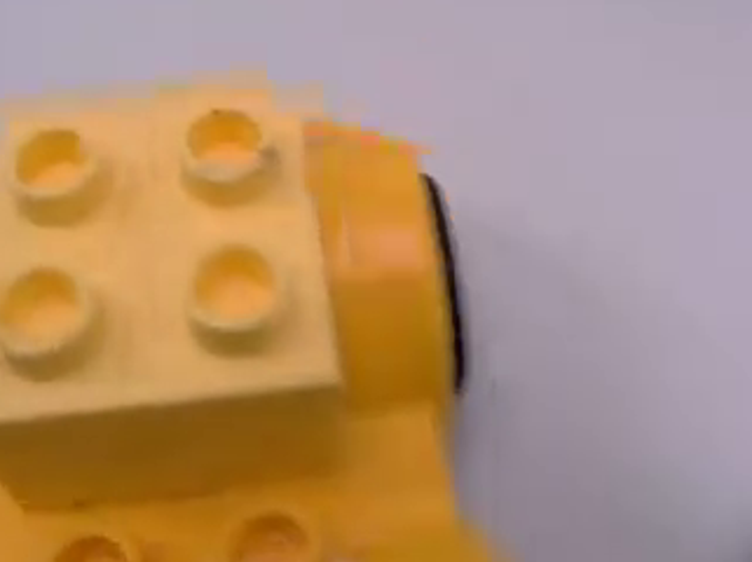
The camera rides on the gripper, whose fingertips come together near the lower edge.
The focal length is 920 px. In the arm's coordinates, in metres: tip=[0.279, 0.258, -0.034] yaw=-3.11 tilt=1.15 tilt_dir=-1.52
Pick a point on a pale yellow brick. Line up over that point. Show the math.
Pale yellow brick: pixel (169, 258)
Spot straight below the gripper: (314, 539)
Offset right in the picture ≈ -0.011 m
Offset up in the picture ≈ 0.013 m
Picture right, in the arm's axes = (cos(yaw), sin(yaw)) = (cos(-3.11), sin(-3.11)) = (-1.000, -0.032)
Picture up, in the arm's axes = (-sin(yaw), cos(yaw)) = (0.032, -1.000)
Move = offset right × picture right + offset up × picture up = -0.011 × (-1.000, -0.032) + 0.013 × (0.032, -1.000) = (0.011, -0.013) m
Target = tip + move = (0.279, 0.258) + (0.011, -0.013) = (0.290, 0.245) m
Distance to move = √(0.011² + (-0.013)²) = 0.017 m
Already lined up (within 0.02 m)? 0.017 < 0.02, so yes
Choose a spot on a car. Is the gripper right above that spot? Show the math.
Car: pixel (376, 439)
Spot straight below the gripper: (314, 539)
Offset right in the picture ≈ 0.007 m
Offset up in the picture ≈ 0.004 m
Picture right, in the arm's axes = (cos(yaw), sin(yaw)) = (cos(-3.11), sin(-3.11)) = (-1.000, -0.032)
Picture up, in the arm's axes = (-sin(yaw), cos(yaw)) = (0.032, -1.000)
Move = offset right × picture right + offset up × picture up = 0.007 × (-1.000, -0.032) + 0.004 × (0.032, -1.000) = (-0.007, -0.004) m
Target = tip + move = (0.279, 0.258) + (-0.007, -0.004) = (0.272, 0.254) m
Distance to move = √((-0.007)² + (-0.004)²) = 0.008 m
Lined up (within 0.02 m)? 0.008 < 0.02, so yes
